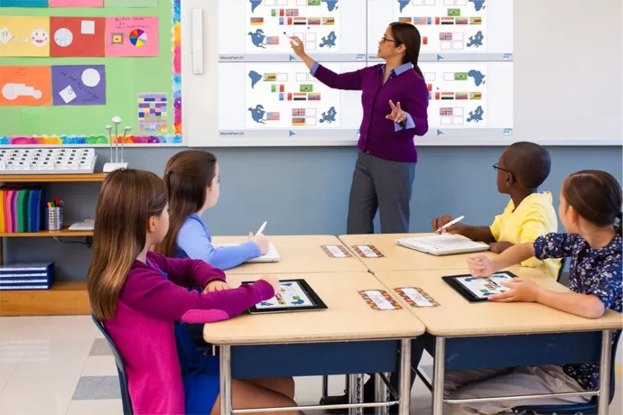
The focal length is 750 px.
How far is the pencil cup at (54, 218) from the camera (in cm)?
421.9
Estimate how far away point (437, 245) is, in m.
2.768
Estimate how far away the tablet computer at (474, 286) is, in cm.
220.7
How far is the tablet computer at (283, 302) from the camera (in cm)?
202.0
